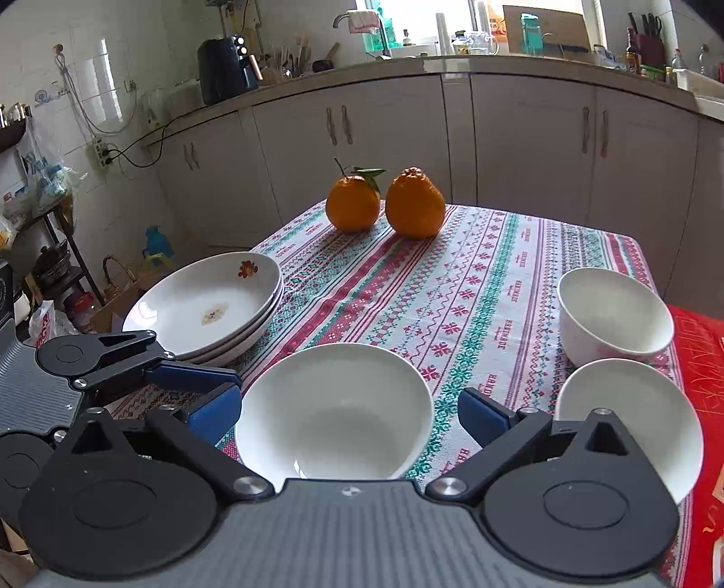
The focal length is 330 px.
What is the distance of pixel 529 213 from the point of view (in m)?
0.938

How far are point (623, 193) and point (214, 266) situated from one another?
43.05 inches

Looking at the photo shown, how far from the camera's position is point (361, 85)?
913mm

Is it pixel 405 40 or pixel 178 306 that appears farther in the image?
pixel 405 40

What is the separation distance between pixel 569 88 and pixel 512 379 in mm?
918

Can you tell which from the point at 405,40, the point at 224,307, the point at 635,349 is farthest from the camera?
the point at 405,40

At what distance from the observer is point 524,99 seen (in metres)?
0.727

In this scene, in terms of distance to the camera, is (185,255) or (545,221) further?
(185,255)

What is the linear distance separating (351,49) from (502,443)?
1.699m

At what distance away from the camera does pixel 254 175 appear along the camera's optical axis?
4.367 feet

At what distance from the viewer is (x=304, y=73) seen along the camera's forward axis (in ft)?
4.458

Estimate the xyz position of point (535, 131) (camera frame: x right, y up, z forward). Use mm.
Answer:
(539, 522, 773)

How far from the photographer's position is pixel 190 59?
4.617 feet

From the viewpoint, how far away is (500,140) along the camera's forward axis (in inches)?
33.24

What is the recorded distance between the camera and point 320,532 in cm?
4.3

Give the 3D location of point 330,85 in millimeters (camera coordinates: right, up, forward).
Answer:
(-67, 746, 935)

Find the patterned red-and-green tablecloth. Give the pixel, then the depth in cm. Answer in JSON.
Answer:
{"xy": [476, 288], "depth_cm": 33.5}

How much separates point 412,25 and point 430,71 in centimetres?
67.6
